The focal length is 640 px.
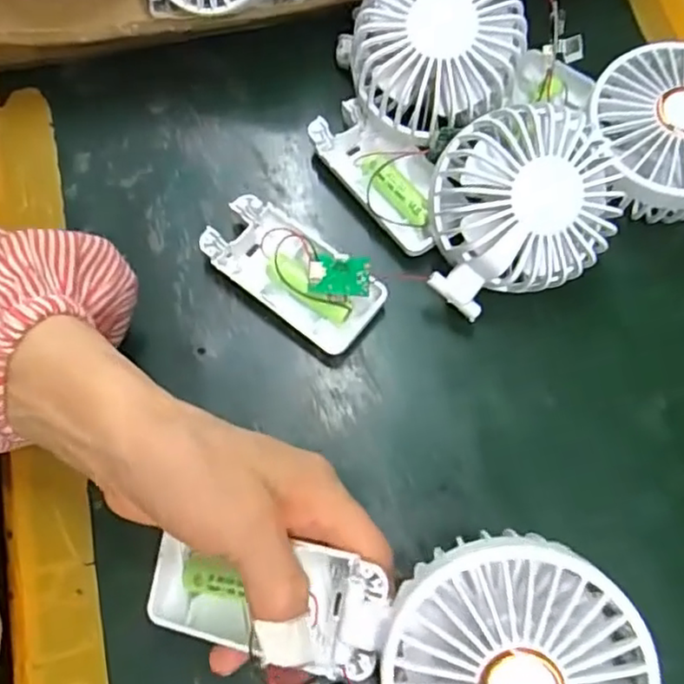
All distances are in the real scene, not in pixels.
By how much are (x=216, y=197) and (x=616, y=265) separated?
21.6cm

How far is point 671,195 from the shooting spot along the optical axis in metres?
0.314

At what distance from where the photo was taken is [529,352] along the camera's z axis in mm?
325

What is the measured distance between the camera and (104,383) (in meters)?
0.226

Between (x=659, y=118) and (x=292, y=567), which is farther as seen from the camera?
(x=659, y=118)

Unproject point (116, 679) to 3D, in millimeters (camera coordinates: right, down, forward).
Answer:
(-98, 147, 273)

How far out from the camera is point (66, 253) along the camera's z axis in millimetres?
261

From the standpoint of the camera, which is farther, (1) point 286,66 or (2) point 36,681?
(1) point 286,66

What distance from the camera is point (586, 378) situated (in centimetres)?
32.0

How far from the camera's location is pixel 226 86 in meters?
0.371

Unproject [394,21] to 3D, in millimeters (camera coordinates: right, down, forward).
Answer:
(25, -154, 314)

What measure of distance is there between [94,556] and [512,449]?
0.663 feet

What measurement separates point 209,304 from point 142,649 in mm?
166

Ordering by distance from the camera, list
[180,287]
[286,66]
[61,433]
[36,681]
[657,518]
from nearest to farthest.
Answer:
[61,433], [36,681], [657,518], [180,287], [286,66]

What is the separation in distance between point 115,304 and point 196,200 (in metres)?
0.092

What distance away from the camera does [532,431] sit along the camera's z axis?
0.312m

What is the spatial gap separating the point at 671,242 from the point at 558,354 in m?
0.091

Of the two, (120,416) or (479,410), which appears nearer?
(120,416)

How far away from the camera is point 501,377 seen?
1.052 feet

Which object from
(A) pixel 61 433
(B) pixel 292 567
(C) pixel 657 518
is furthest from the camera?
(C) pixel 657 518

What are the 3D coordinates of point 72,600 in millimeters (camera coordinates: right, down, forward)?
(-120, 115, 282)

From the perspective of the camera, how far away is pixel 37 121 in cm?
36.8

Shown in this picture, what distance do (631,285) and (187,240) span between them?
0.770ft
